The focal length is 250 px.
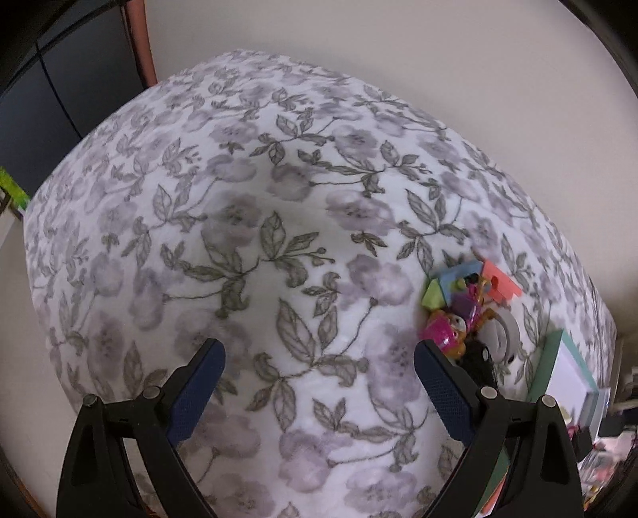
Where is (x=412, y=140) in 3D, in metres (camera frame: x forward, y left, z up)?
(0.304, -0.139, 0.196)

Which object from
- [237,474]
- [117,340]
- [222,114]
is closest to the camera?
[237,474]

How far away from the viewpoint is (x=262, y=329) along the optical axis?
199 millimetres

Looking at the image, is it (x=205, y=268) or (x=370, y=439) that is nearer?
(x=370, y=439)

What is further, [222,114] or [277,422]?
[222,114]

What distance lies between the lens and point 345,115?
312 mm

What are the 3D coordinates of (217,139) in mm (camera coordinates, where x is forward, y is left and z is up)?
(275, 135, 181)

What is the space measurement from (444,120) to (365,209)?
0.297 metres

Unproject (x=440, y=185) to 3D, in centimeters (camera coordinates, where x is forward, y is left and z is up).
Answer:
(27.6, -16.0, 11.5)

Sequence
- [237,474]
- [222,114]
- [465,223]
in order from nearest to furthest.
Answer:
[237,474]
[465,223]
[222,114]

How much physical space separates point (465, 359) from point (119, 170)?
19.50 inches

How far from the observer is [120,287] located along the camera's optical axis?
0.196 meters

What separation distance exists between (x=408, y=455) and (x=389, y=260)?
0.190 m

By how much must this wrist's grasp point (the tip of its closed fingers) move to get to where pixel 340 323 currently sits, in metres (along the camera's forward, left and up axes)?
(0.076, -0.020, -0.008)

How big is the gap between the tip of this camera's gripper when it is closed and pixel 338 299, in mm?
87

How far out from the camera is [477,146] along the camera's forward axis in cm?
33.1

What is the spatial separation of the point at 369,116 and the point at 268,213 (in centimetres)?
23.9

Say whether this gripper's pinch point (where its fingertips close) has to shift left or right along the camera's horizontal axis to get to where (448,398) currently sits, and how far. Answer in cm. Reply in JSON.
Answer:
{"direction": "right", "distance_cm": 5.1}

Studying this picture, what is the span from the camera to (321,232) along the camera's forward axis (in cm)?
23.6

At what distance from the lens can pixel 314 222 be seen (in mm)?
239

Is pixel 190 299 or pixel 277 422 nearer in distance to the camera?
pixel 277 422

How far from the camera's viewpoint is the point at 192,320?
19.5 centimetres

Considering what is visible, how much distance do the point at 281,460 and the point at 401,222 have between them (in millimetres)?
260

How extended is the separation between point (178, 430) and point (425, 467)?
22.3 cm

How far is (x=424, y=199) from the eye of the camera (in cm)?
26.4

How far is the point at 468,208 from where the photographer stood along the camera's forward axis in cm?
26.8

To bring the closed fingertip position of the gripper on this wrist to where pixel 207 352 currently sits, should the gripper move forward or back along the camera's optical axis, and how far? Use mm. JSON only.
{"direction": "back", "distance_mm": 34}
